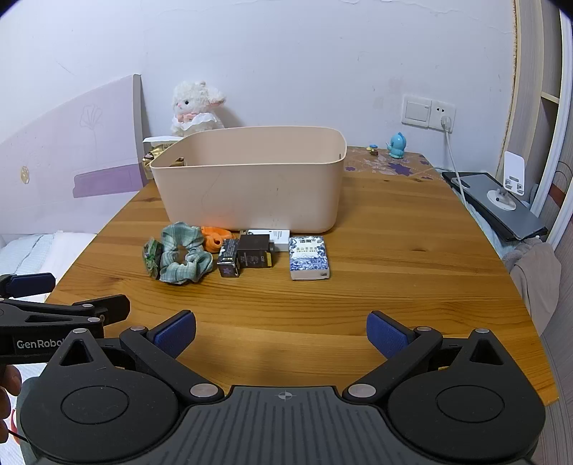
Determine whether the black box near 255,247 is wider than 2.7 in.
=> no
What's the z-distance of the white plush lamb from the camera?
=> Seen from the camera, the white plush lamb lies at a depth of 23 in.
